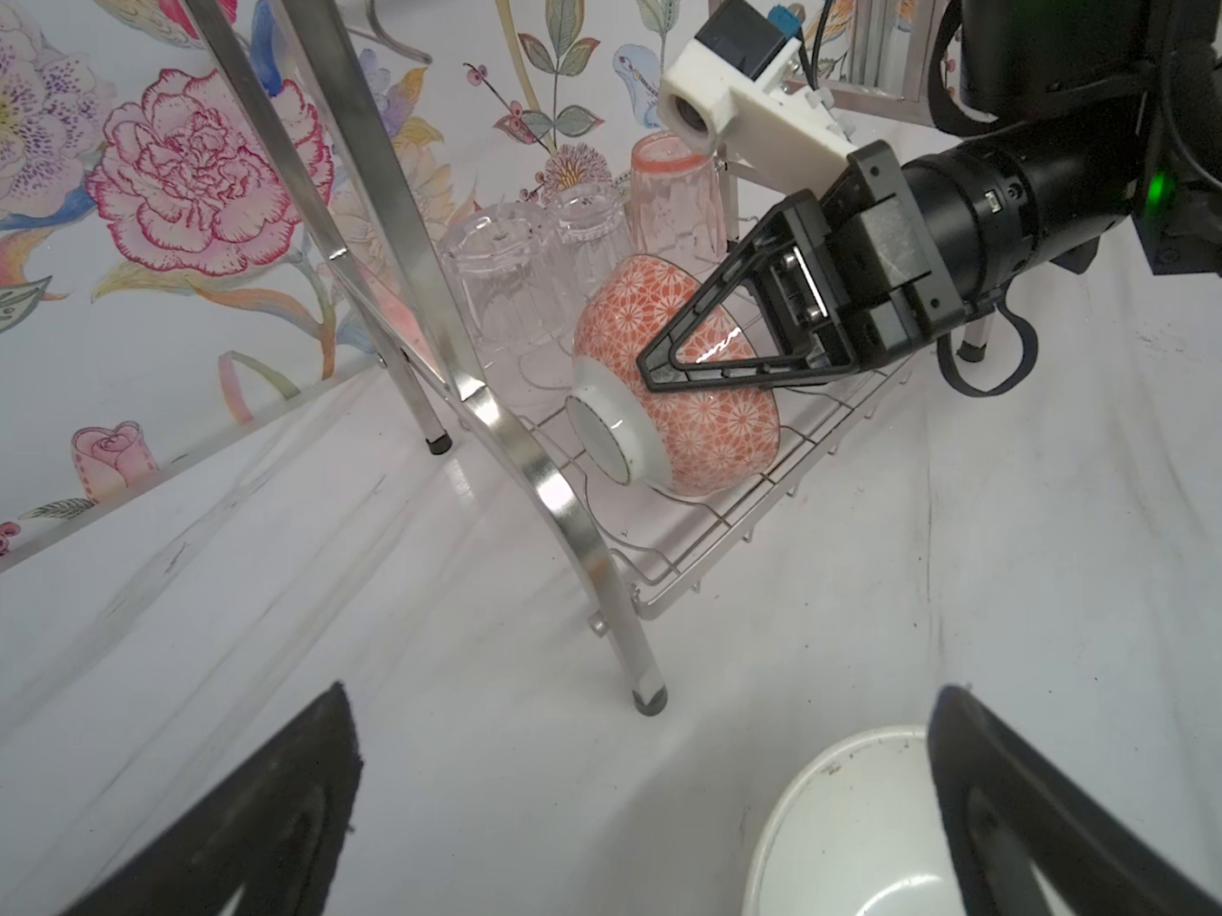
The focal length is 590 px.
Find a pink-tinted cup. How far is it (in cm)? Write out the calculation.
Pixel: (676, 190)
Edge pixels: (630, 202), (723, 202)
Size in pixels = 723 - 630 = 93 px
Real size: about 6.9 cm
Distance = focal length * real size / size in pixels = 590 * 6.9 / 93 = 43.8 cm
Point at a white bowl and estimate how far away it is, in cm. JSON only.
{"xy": [848, 832], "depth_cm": 20.2}
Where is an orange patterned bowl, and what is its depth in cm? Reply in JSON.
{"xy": [676, 425], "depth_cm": 23.8}
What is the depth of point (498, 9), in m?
0.508
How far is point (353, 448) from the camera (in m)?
0.434
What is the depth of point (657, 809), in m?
0.251
